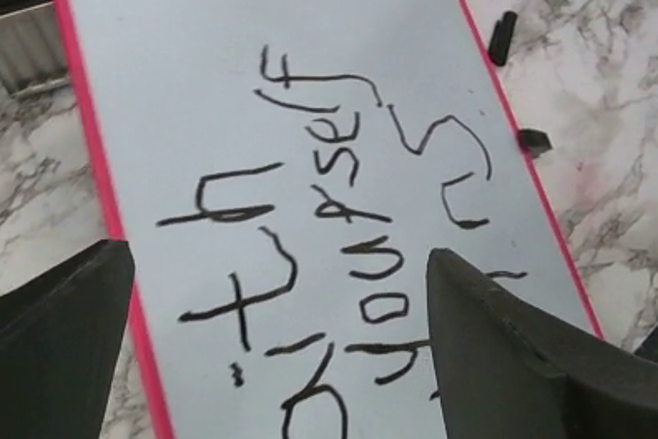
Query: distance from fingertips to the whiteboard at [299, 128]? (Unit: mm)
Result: approximately 184 mm
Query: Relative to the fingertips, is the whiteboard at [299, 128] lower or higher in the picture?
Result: higher
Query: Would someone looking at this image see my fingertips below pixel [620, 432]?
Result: no
